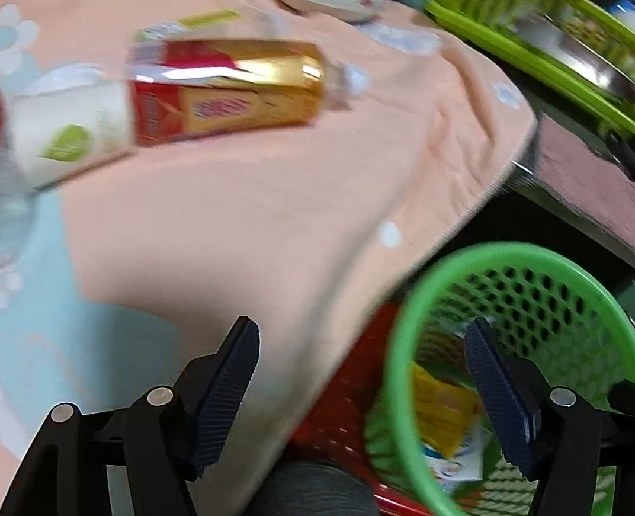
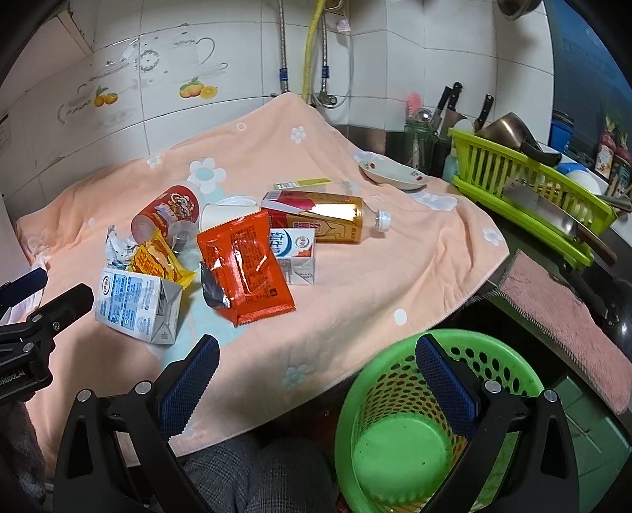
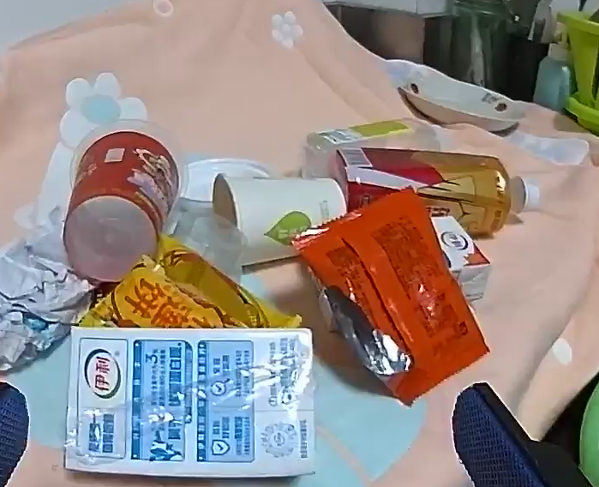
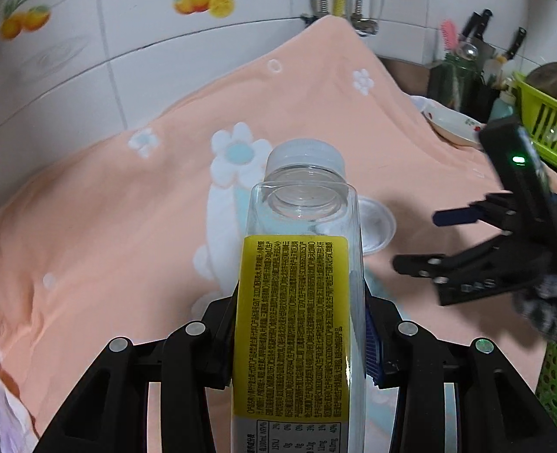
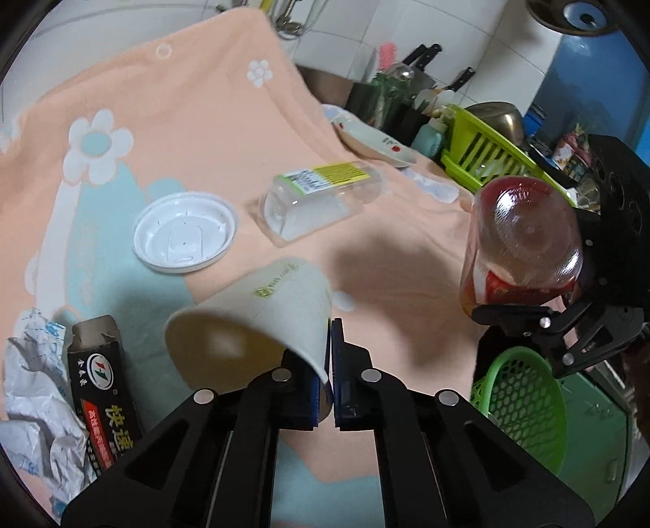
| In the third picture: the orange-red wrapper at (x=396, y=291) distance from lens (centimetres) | 28.3 |
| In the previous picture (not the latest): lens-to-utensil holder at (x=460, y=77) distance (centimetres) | 50.7 |
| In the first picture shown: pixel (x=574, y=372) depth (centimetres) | 31.6 |
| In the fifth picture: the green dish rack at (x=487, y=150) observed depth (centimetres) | 39.0 |
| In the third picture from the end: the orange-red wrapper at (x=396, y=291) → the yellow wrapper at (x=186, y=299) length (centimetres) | 11.2 |
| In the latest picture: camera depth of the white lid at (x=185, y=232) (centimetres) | 19.3 |
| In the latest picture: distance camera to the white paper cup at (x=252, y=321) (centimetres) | 8.7 |
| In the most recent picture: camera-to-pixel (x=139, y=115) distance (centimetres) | 20.7 |
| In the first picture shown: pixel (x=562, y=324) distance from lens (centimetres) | 32.0 |
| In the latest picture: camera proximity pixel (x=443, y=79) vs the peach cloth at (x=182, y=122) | peach cloth at (x=182, y=122) |
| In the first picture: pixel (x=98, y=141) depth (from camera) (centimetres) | 19.6 |
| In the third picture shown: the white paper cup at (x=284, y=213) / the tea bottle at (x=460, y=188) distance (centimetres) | 14.0 |
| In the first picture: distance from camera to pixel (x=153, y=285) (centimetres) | 18.7 |
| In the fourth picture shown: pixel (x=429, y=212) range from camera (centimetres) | 31.7 |
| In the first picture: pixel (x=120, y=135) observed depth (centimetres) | 20.6 |
